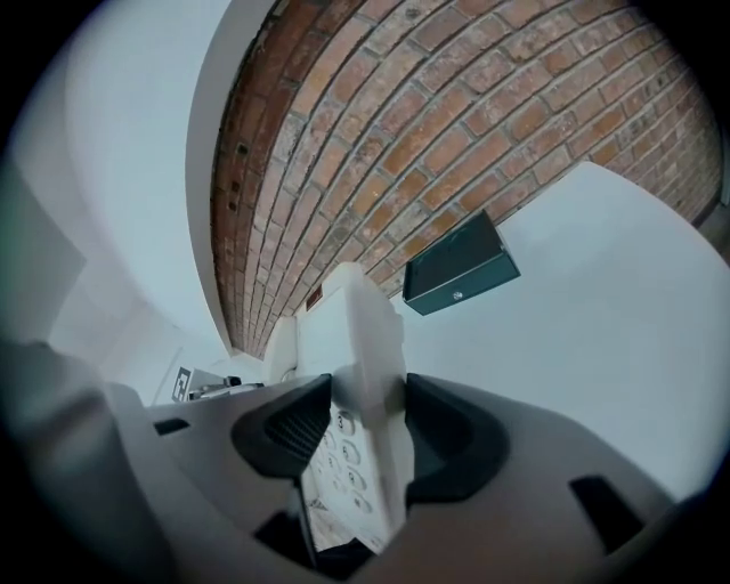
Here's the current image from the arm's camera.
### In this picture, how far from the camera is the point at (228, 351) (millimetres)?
Around 1687 millimetres.

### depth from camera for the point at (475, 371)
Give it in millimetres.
The point at (475, 371) sits about 252 millimetres away.

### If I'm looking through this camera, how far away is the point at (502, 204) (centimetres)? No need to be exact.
The camera is 32 centimetres from the point at (502, 204).

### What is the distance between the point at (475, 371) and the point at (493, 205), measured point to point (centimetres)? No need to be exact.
Around 36 centimetres.

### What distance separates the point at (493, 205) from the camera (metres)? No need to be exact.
Estimated at 0.33 metres.

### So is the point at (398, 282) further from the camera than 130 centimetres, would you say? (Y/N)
N.

